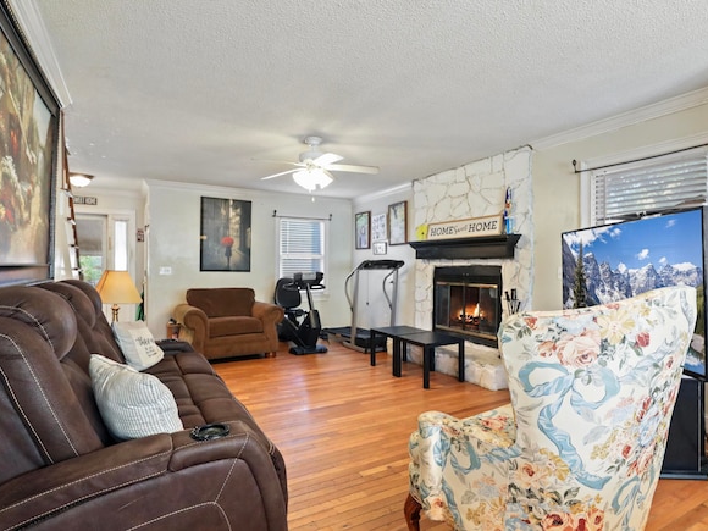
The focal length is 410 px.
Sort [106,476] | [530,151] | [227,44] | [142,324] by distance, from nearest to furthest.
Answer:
[106,476] → [227,44] → [142,324] → [530,151]

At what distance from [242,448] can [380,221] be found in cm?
543

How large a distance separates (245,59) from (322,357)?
12.7 feet

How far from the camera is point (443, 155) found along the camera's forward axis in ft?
14.3

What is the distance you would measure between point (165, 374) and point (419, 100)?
2527 millimetres

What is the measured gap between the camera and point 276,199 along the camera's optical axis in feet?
21.7

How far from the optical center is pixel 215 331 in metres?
5.07

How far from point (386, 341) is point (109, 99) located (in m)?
4.26

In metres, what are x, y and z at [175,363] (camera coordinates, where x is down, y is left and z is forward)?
(0.69, 1.27, 2.95)

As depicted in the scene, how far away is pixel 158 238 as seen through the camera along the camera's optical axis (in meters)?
5.76

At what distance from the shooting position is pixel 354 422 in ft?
10.2

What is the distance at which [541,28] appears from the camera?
2.06 meters

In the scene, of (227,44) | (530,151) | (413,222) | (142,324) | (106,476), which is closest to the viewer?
(106,476)

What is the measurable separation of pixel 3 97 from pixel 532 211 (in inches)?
153

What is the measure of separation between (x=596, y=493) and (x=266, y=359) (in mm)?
4551

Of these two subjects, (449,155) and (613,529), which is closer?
(613,529)

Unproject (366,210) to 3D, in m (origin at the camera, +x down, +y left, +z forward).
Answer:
(-0.91, -0.22, 6.84)

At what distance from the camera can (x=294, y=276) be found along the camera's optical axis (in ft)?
19.8

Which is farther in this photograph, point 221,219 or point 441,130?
point 221,219

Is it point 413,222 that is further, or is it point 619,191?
point 413,222

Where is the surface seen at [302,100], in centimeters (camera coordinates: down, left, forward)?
(-118, 37, 297)

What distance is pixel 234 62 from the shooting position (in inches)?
96.6

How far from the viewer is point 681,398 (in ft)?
7.54
